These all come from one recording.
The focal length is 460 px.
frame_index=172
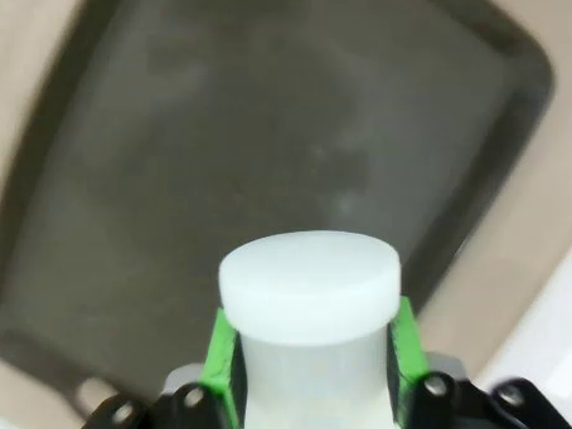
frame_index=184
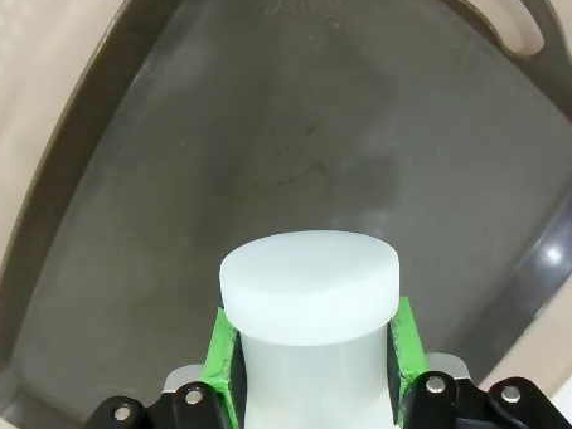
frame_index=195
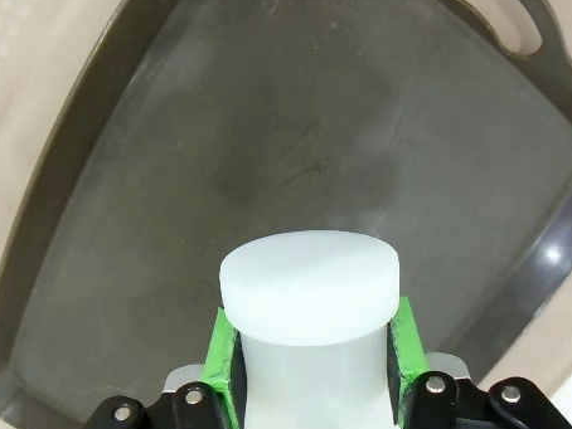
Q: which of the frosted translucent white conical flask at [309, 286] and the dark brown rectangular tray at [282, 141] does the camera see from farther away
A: dark brown rectangular tray
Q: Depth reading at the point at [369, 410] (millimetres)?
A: 125
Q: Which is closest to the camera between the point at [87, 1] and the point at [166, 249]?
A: point at [87, 1]
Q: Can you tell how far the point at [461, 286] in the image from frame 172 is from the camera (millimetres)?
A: 325
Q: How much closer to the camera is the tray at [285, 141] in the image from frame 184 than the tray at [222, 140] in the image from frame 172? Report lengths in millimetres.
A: 48
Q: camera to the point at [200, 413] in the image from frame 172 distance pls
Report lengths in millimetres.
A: 97
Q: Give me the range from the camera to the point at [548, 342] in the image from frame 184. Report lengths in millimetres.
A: 290
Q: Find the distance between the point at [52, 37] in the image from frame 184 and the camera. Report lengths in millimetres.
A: 212
